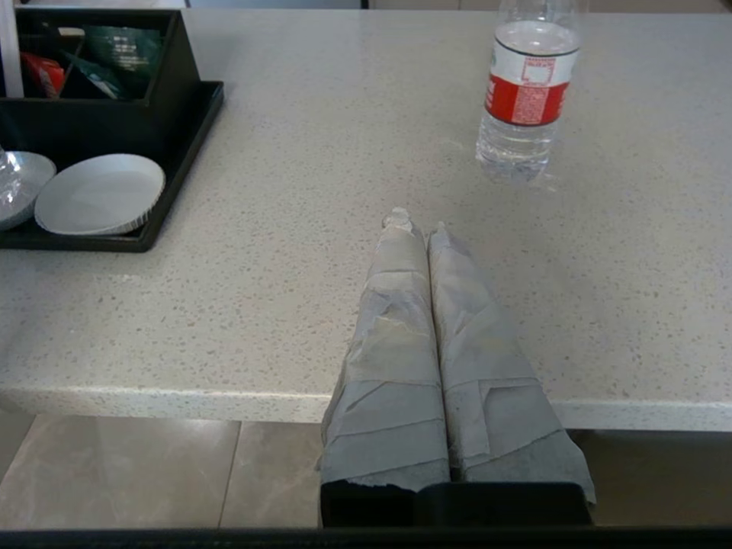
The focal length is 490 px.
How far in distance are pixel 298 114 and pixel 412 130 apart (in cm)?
11.2

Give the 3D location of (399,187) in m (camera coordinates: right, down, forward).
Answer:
(0.025, -0.071, 0.417)

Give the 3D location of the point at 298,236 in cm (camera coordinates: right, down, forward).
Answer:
(-5.4, -2.7, 37.7)

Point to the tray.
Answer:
[182, 152]

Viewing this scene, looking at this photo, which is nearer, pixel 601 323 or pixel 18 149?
pixel 601 323

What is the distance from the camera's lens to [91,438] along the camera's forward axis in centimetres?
105.4

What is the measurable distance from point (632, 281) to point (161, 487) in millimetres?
967

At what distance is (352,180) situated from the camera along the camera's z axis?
0.421 meters

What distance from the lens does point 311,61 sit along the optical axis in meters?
0.559

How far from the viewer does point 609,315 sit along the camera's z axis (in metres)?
0.333

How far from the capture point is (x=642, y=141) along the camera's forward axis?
46.1 cm

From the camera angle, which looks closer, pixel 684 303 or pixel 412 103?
pixel 684 303

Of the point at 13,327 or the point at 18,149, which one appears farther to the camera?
the point at 18,149

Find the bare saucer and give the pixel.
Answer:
[99,191]

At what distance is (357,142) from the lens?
45.6 centimetres

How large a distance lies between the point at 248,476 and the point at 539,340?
0.845m

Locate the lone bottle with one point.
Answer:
[525,98]

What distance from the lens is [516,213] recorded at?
39.4 centimetres

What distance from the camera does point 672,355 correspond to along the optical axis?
1.028ft

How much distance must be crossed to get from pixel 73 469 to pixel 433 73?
3.371 feet
